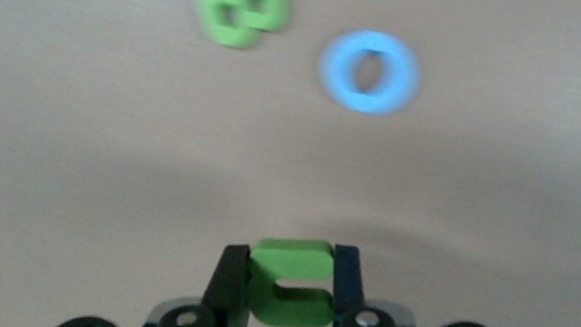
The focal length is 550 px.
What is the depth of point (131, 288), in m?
0.218
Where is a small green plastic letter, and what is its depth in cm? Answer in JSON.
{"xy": [278, 258], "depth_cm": 15.1}
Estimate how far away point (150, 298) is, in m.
0.219
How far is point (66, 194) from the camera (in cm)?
21.6
